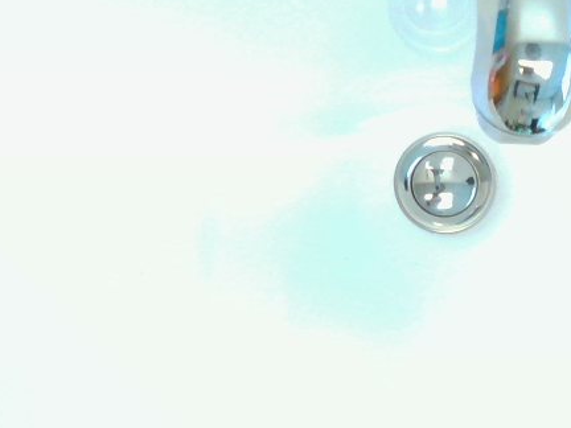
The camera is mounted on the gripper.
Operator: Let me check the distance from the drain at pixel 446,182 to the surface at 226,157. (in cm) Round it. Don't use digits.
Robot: thirteen centimetres
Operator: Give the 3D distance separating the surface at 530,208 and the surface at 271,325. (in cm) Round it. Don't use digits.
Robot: seventeen centimetres
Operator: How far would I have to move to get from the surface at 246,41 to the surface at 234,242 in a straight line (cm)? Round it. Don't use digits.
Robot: twelve centimetres
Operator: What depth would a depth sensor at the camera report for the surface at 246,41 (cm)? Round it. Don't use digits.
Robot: forty-nine centimetres
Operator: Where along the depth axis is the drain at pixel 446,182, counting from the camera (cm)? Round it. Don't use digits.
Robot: forty-seven centimetres
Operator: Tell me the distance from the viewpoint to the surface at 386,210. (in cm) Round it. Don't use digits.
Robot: forty-seven centimetres
